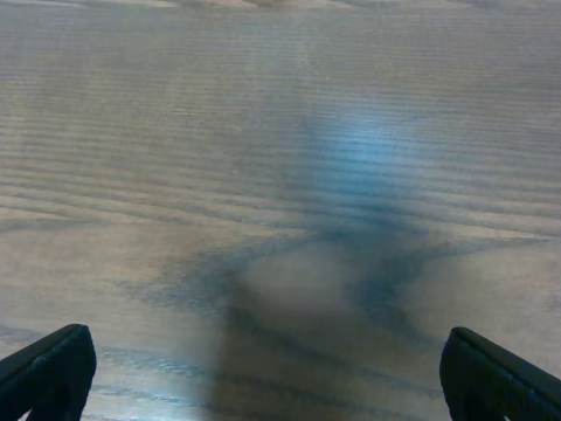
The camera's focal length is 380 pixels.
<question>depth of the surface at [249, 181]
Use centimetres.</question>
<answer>22.3 centimetres</answer>
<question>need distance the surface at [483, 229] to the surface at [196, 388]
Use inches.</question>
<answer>6.7 inches</answer>
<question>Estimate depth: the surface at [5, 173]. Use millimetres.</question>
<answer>228 millimetres</answer>
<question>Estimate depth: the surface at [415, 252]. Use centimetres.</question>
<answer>20.5 centimetres</answer>
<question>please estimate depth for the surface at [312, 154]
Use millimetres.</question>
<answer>230 millimetres</answer>
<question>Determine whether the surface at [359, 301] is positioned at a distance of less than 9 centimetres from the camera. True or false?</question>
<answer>false</answer>
